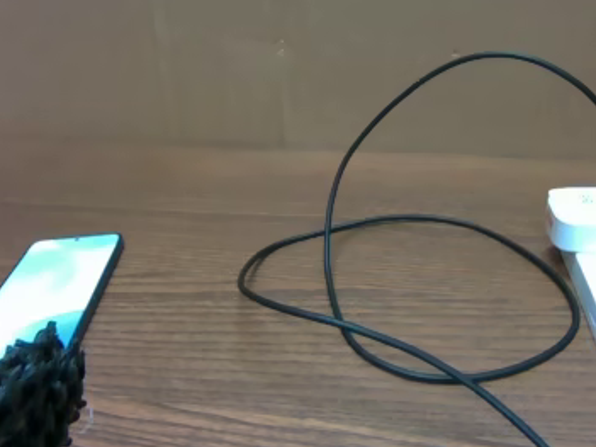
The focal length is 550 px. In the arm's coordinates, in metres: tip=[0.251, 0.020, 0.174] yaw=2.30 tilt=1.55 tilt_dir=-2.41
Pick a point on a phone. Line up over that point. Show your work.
Phone: pixel (53, 286)
Spot straight below the gripper: below the image
Error right in the image ≈ -0.232 m
Error up in the image ≈ 0.255 m
Image right, in the arm's axes = (cos(yaw), sin(yaw)) = (cos(2.30), sin(2.30)) = (-0.666, 0.746)
Image up, in the arm's axes = (-sin(yaw), cos(yaw)) = (-0.746, -0.666)
Move = error right × image right + error up × image up = -0.232 × (-0.666, 0.746) + 0.255 × (-0.746, -0.666) = (-0.036, -0.343) m
Goal = tip + move = (0.251, 0.020) + (-0.036, -0.343) = (0.215, -0.323) m
Distance to move = √((-0.036)² + (-0.343)²) = 0.345 m
Lined up before moving (within 0.02 m)? 0.345 ≥ 0.02, so no
